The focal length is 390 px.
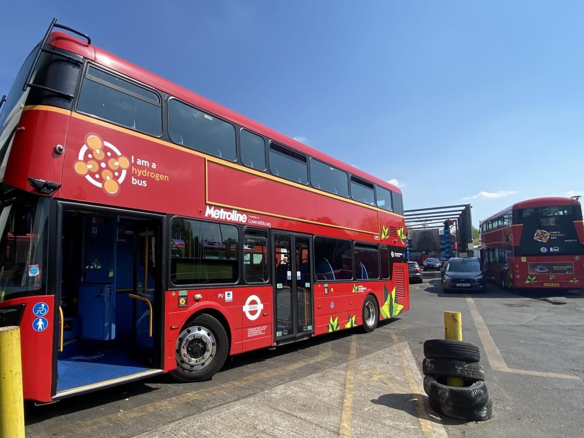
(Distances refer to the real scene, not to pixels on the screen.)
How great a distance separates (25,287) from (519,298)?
1965 centimetres

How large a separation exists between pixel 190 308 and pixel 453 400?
343 cm

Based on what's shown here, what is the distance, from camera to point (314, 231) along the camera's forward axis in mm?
8225

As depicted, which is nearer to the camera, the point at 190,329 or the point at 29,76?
the point at 29,76

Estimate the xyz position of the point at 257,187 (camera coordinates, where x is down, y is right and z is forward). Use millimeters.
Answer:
(-557, -620, 6820)

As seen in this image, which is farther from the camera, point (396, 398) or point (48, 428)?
point (396, 398)

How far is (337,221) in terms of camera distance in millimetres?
9108

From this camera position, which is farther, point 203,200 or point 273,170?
point 273,170

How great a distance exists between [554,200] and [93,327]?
20.6 meters

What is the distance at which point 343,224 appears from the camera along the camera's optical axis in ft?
30.7

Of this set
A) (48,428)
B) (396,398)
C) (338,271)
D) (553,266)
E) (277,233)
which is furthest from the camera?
(553,266)

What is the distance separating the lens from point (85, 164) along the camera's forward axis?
4330 millimetres

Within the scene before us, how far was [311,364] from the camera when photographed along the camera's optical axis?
6816 millimetres

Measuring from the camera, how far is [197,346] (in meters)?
5.55

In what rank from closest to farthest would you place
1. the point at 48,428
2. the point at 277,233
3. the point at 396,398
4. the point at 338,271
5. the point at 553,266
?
1. the point at 48,428
2. the point at 396,398
3. the point at 277,233
4. the point at 338,271
5. the point at 553,266

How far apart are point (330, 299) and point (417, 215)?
45382mm

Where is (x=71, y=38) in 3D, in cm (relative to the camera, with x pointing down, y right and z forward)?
(-217, -266, 447)

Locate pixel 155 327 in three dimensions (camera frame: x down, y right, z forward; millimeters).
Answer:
(1440, -1821, 5038)

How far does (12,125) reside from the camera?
429cm

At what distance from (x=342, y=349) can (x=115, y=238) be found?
5.06 metres

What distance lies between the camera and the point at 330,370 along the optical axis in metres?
6.40

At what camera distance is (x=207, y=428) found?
155 inches

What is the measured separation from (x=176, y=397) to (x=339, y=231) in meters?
5.35
